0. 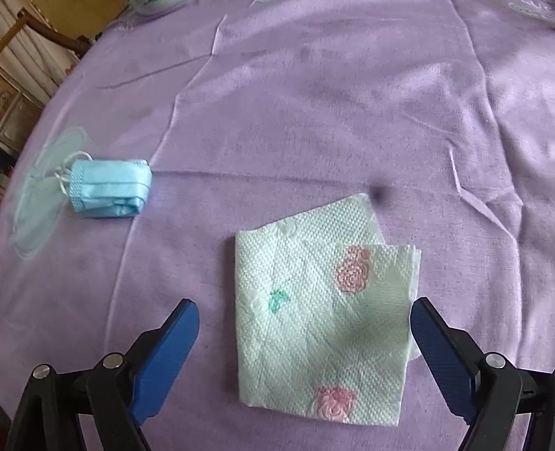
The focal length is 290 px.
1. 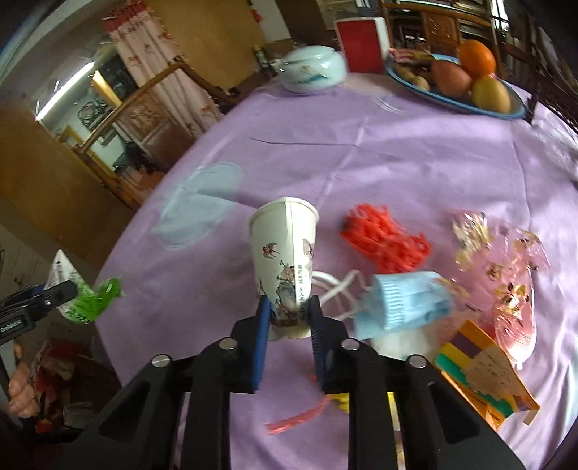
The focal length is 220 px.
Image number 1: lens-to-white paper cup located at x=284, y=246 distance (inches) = 5
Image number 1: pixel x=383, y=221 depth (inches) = 6
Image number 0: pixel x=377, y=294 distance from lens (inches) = 5
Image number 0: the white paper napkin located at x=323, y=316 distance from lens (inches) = 5
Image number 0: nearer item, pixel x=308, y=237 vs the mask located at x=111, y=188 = pixel x=308, y=237
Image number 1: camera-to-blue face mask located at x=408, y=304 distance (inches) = 5
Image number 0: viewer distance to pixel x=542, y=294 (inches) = 4
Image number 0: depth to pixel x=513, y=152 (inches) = 5
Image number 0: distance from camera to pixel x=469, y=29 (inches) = 7
